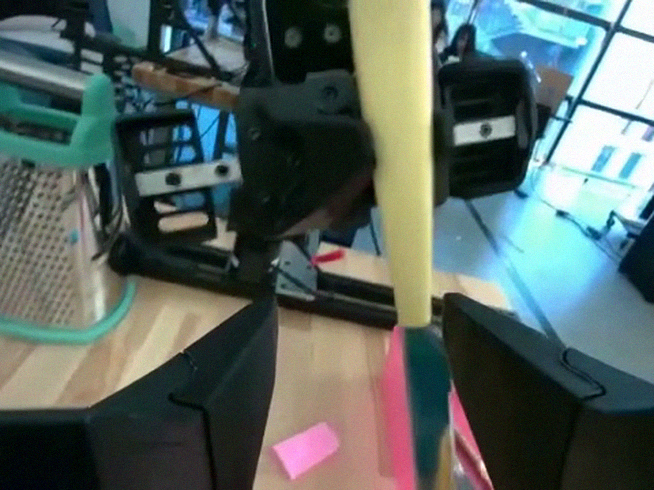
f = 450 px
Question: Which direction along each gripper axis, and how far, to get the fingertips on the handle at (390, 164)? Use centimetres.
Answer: Head 0.6 centimetres to the right, 3.4 centimetres up and 2.0 centimetres forward.

